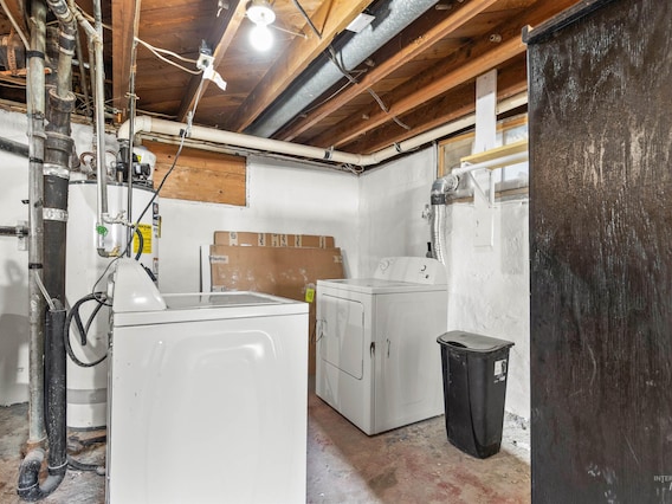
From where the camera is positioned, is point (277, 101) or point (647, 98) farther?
point (277, 101)

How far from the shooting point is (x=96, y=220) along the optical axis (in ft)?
6.97

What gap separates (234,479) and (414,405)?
1.54 m

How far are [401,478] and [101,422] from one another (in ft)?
6.07

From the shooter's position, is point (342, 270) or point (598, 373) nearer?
point (598, 373)

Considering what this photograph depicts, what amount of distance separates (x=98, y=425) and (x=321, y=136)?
289cm

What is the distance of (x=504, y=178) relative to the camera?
8.53 ft

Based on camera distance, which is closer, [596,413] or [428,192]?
[596,413]

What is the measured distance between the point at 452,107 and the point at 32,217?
268cm

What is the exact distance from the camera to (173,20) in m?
1.80

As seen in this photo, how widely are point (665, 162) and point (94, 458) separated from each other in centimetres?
269

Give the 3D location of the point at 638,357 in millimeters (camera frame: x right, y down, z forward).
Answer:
(503, 176, 602)

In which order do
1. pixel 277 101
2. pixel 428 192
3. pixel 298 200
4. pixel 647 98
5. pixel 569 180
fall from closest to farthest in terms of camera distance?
pixel 647 98 < pixel 569 180 < pixel 277 101 < pixel 428 192 < pixel 298 200

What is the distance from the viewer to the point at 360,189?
4179mm

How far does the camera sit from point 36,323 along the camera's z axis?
5.76ft

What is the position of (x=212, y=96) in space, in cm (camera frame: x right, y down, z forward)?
(-91, -114, 263)

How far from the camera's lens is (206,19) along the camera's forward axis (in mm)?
1794

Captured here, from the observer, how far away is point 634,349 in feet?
1.99

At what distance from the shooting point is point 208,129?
8.91ft

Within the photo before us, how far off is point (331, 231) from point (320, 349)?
1503 millimetres

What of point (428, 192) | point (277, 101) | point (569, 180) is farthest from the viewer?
point (428, 192)

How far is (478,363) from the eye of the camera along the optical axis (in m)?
2.11

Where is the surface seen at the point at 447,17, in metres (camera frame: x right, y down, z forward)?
(0.50, -1.05, 1.61)
